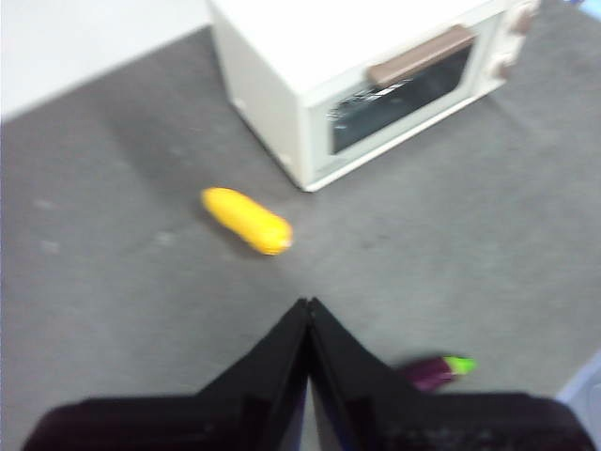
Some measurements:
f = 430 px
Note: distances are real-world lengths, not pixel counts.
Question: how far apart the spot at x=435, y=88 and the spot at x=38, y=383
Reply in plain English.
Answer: I get 0.586 metres.

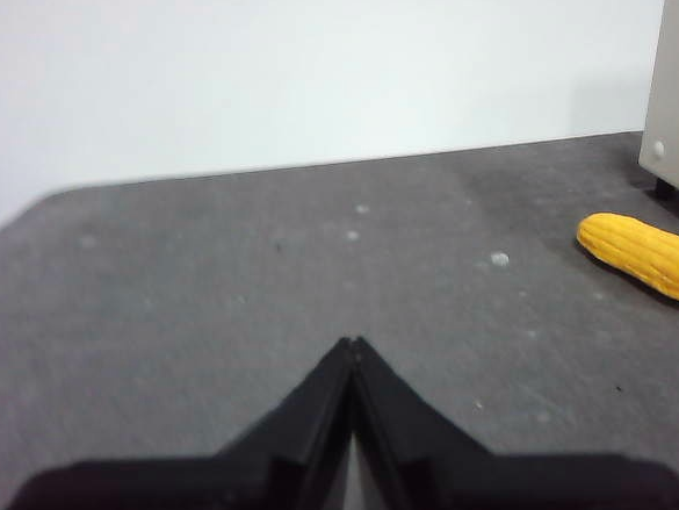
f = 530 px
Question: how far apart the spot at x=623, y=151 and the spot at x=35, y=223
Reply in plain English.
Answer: I get 0.748 metres.

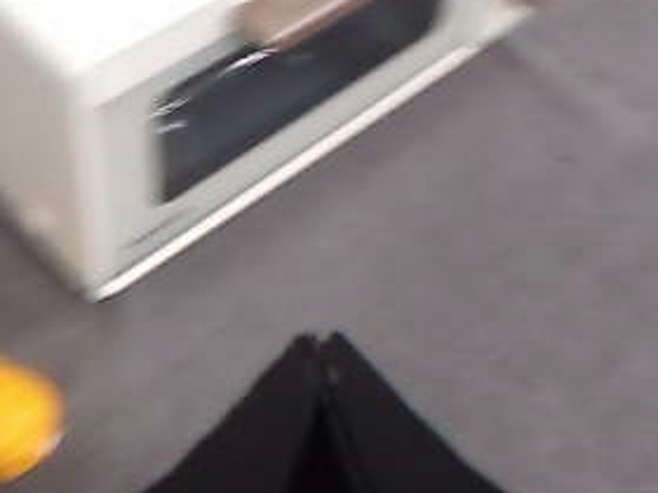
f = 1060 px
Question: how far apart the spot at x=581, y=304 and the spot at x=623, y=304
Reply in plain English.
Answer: I get 0.025 metres.

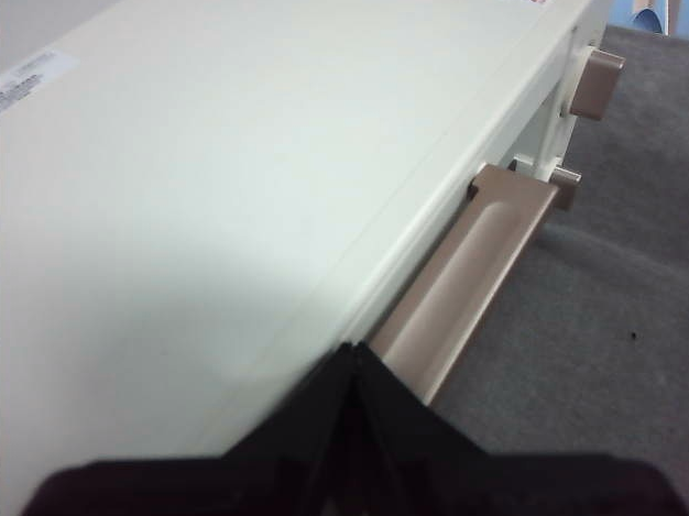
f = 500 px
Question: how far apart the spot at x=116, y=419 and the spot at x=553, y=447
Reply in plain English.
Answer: I get 0.255 metres.

